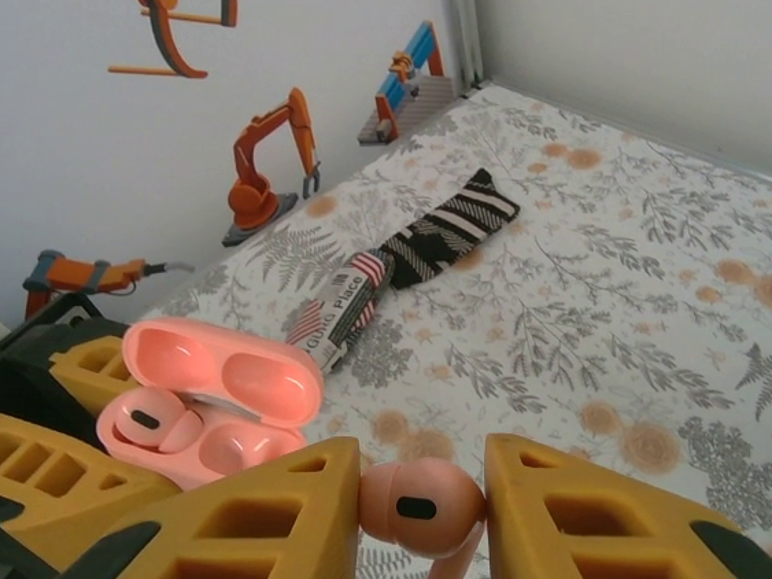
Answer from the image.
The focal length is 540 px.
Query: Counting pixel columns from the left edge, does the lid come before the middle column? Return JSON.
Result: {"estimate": "yes"}
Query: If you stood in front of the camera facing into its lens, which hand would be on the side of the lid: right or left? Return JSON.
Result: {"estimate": "right"}
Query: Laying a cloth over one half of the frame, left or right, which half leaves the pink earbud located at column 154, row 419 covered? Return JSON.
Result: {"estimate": "left"}
